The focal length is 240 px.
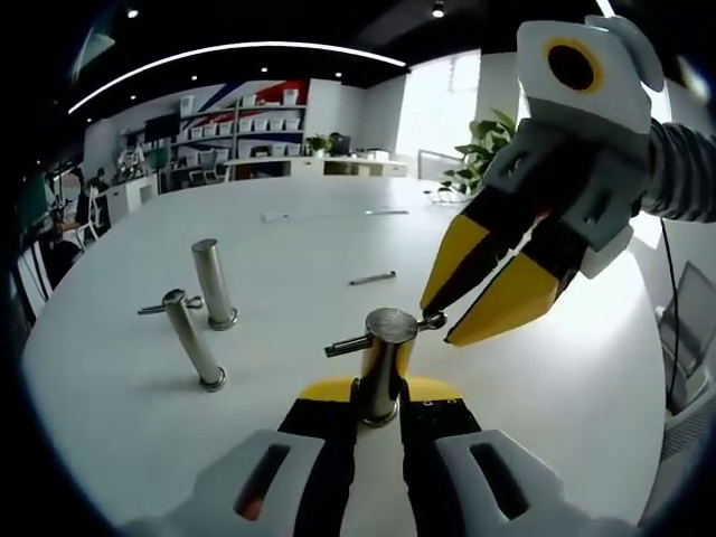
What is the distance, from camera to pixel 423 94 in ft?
10.020

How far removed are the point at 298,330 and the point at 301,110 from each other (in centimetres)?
543.7

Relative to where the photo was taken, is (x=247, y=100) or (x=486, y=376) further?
(x=247, y=100)

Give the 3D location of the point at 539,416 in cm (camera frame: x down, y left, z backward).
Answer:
(9.4, -10.9, -10.5)

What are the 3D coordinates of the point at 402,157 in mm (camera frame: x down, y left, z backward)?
(-2078, -521, -3847)

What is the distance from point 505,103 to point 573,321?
2868mm

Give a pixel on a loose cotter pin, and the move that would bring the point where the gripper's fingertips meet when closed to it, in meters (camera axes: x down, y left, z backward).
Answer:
[371,278], offset (-0.054, 0.004, -0.119)

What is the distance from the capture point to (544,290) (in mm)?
70

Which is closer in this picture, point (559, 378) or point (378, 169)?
point (559, 378)

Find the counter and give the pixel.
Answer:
(583, 393)

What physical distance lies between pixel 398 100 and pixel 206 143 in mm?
3923

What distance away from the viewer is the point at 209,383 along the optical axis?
0.104 m

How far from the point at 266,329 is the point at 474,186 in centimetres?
67.8

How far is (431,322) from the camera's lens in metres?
0.093

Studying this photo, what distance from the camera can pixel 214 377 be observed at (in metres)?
0.103

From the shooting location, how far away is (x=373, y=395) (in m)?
0.091

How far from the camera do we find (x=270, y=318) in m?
0.169

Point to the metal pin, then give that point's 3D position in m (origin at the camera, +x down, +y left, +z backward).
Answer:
[384, 357], at (0.029, -0.004, -0.079)

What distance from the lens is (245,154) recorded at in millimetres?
3860

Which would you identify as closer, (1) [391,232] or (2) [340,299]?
(2) [340,299]
